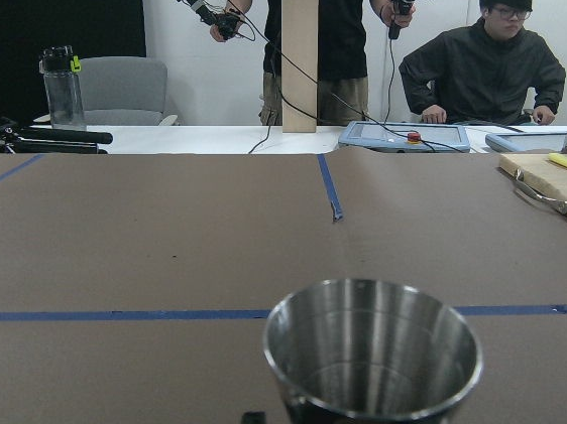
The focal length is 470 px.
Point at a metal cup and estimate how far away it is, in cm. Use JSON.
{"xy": [362, 350], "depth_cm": 15.9}
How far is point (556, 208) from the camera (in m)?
0.478
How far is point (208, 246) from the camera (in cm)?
40.5
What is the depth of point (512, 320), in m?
0.307
